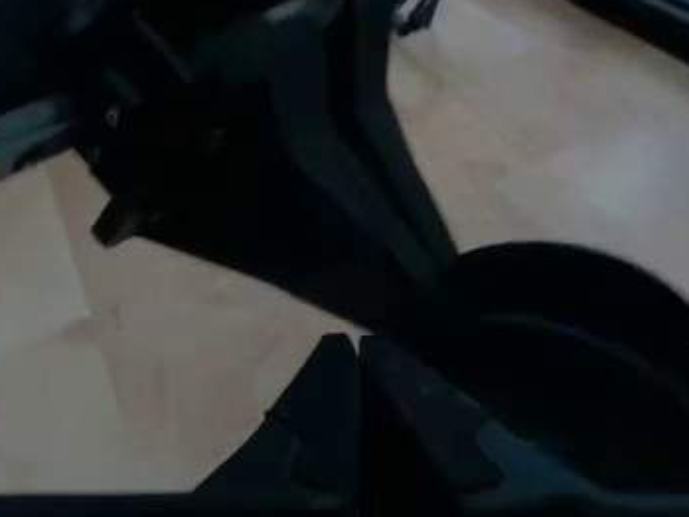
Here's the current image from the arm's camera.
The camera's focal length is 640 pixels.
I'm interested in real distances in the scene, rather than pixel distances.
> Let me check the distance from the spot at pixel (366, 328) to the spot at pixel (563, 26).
28.4 centimetres
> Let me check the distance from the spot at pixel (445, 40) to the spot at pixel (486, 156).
10.1 centimetres
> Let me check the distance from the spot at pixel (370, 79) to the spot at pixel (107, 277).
17.1 centimetres
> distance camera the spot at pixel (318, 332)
23.5 centimetres or so.
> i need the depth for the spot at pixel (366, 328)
About 13.6 centimetres from the camera.
